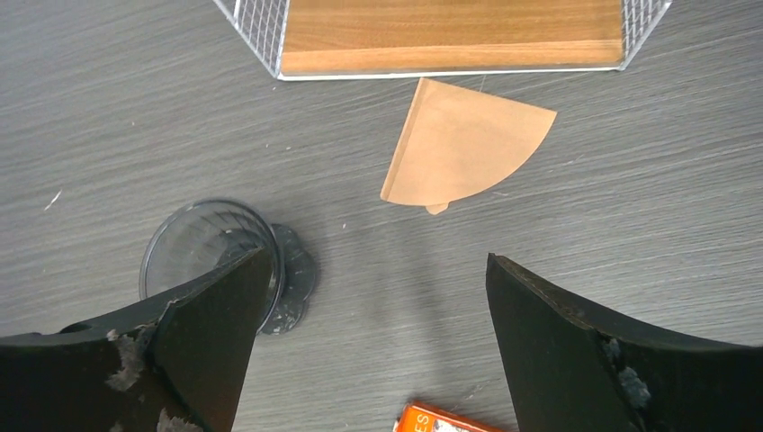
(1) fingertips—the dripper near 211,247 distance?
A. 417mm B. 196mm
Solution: B
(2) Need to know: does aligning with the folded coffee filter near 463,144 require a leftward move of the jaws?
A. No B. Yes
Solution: A
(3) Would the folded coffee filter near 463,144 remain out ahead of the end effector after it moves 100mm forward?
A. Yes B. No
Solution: A
